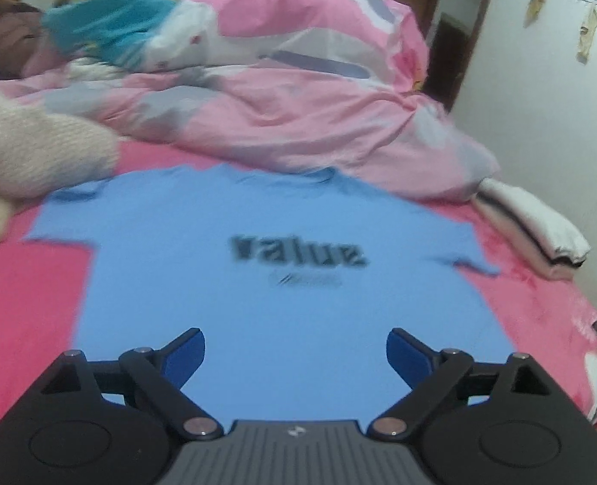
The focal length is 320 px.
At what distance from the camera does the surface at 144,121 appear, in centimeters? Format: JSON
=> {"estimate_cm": 55.5}
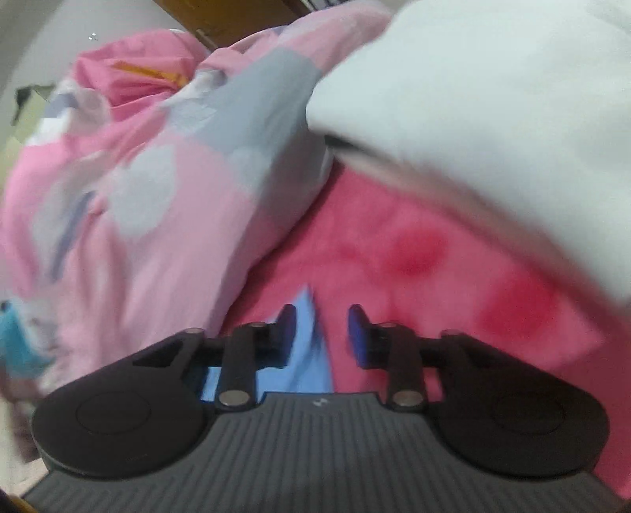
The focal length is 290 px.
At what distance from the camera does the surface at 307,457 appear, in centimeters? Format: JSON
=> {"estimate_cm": 4.0}
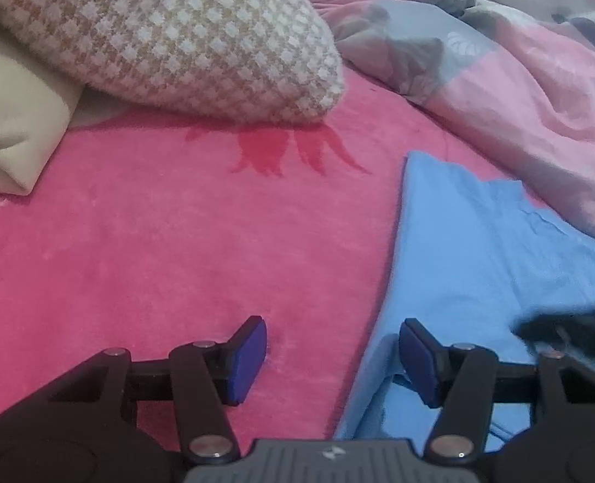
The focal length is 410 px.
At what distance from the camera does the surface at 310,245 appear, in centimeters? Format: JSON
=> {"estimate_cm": 21.1}
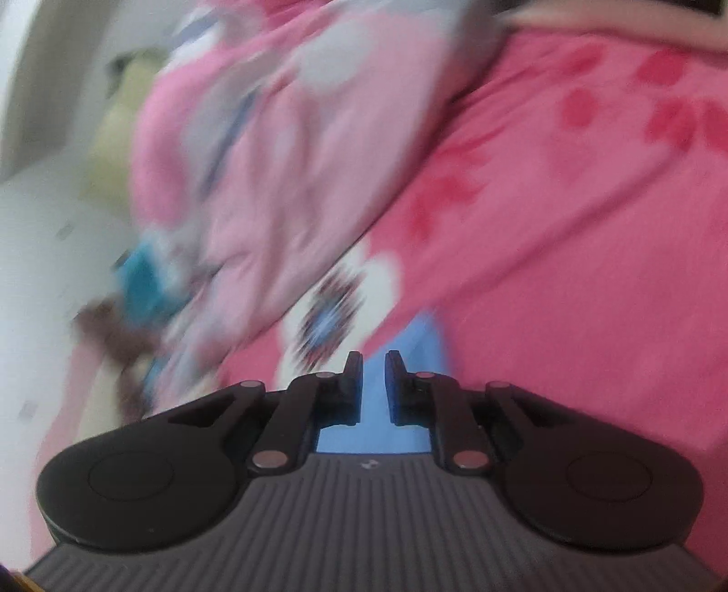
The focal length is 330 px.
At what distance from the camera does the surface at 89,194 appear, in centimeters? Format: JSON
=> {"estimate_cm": 185.3}
